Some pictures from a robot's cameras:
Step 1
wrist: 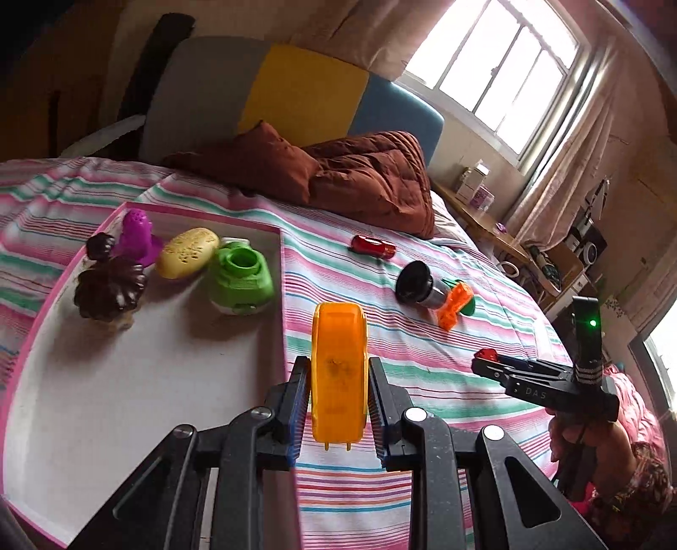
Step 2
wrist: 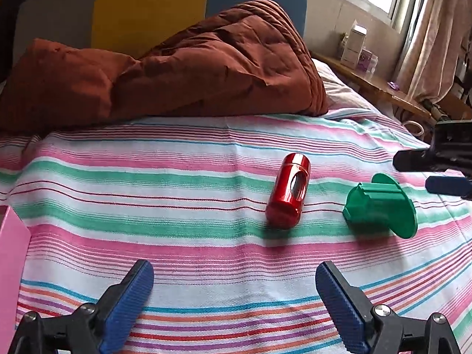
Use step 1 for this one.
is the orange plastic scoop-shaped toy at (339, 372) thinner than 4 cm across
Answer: Yes
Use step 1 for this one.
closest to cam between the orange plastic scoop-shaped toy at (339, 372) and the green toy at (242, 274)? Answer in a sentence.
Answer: The orange plastic scoop-shaped toy is closer.
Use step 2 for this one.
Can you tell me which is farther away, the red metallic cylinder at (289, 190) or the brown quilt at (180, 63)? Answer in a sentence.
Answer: It would be the brown quilt.
